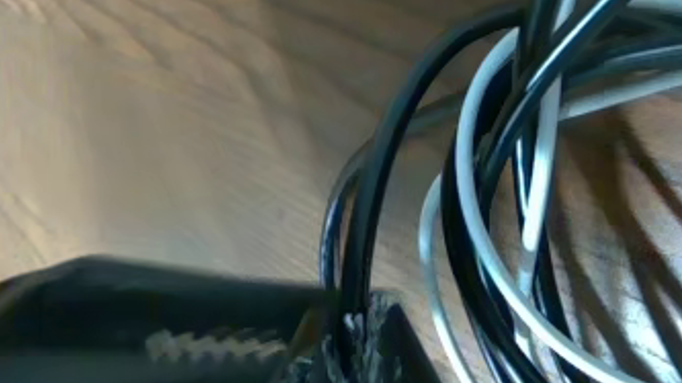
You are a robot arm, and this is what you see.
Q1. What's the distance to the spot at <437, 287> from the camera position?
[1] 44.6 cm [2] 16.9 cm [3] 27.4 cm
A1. 2

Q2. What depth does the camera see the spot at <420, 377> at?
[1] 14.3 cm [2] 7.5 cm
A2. 2

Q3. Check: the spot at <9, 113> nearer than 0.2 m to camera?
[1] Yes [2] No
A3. 2

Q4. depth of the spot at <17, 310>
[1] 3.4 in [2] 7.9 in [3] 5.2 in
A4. 3

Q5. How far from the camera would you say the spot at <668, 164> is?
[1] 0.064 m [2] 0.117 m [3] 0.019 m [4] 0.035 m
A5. 2

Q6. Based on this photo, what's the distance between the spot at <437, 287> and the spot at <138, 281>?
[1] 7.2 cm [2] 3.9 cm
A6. 1

